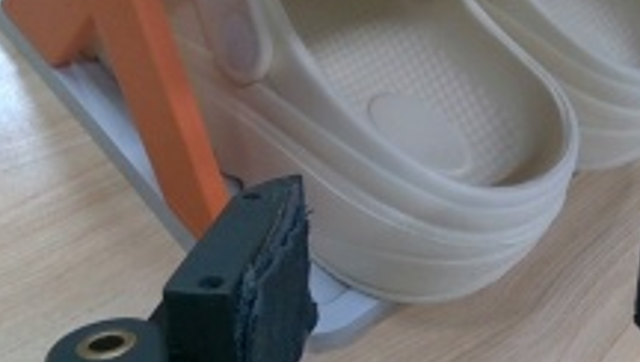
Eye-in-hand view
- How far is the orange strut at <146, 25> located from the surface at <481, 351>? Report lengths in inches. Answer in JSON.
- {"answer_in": 5.5}
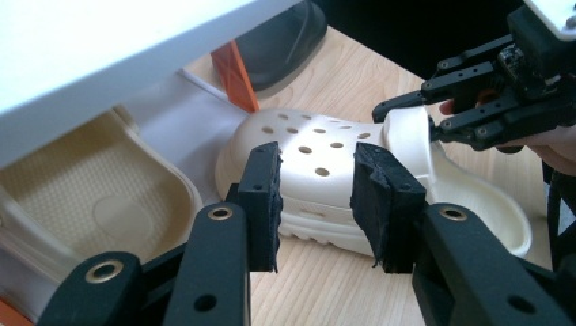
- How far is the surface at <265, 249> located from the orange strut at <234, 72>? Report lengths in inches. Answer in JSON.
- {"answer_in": 9.4}
